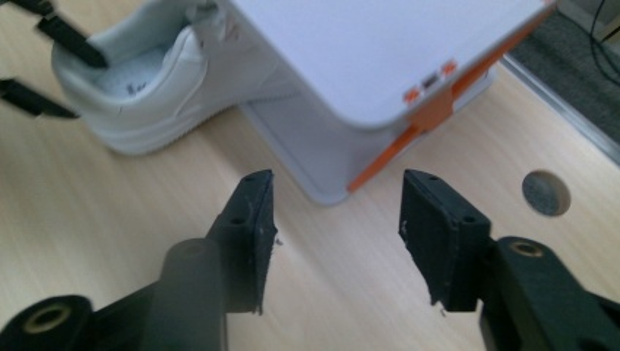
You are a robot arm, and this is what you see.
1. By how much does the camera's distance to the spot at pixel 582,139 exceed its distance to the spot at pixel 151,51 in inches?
About 2.2 inches further away.
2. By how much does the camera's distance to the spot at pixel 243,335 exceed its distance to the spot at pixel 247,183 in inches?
About 6.8 inches further away.
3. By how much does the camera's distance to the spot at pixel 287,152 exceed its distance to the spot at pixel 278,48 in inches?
About 6.3 inches further away.
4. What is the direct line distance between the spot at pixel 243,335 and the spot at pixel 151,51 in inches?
It comes to 10.5 inches.
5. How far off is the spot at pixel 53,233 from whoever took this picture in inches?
It's roughly 11.5 inches from the lens.
